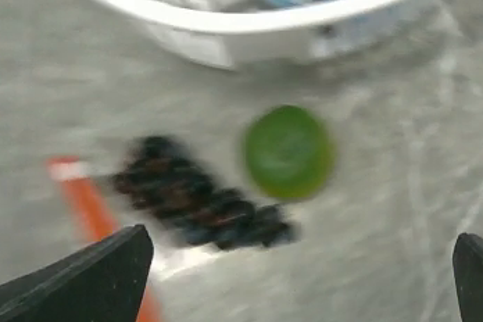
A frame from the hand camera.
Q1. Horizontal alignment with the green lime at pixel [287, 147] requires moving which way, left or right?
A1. left

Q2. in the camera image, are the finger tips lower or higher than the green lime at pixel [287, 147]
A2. lower

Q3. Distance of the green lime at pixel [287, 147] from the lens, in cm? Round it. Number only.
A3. 41

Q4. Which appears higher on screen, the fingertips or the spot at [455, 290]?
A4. the fingertips

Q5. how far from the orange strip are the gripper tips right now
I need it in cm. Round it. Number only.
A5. 37

